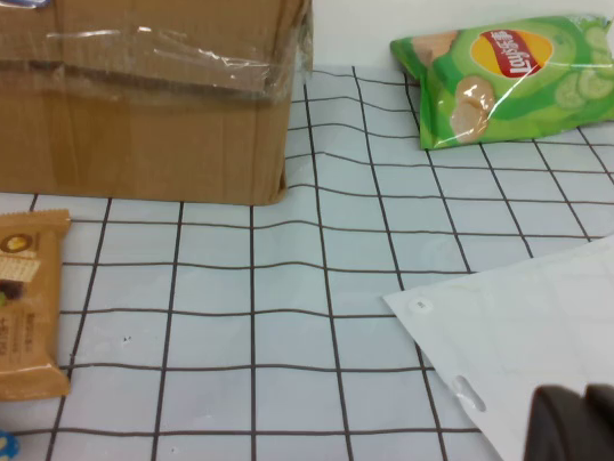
Say the depth of the point at (363, 394).
[1] 19.8 centimeters [2] 34.7 centimeters
-> 2
Say the depth of the green chips bag located at (523, 75).
[1] 26.9 centimeters [2] 51.7 centimeters [3] 99.3 centimeters
-> 2
Say the depth of the point at (155, 168).
[1] 20.8 centimeters [2] 29.3 centimeters [3] 57.8 centimeters [4] 41.1 centimeters
-> 4
Say the depth of the point at (102, 58).
[1] 21.7 centimeters [2] 35.3 centimeters
-> 2
